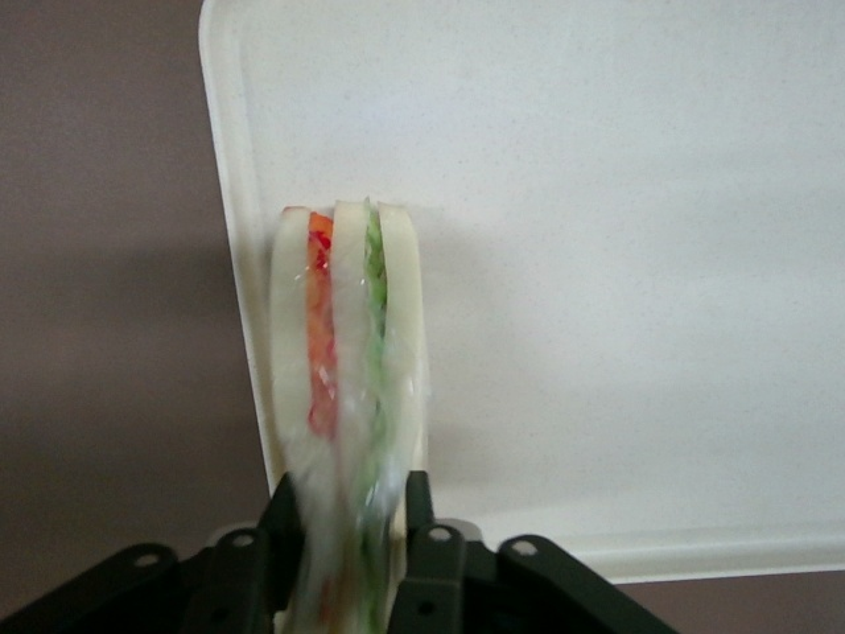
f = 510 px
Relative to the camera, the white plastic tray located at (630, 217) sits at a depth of 20.3cm.
